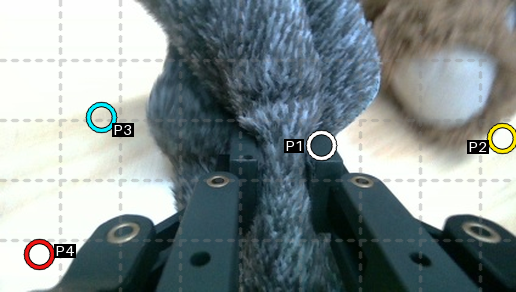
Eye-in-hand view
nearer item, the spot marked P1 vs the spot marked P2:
the spot marked P1
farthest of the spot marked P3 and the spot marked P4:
the spot marked P3
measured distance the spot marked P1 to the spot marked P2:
16.0 cm
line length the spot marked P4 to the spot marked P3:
6.8 cm
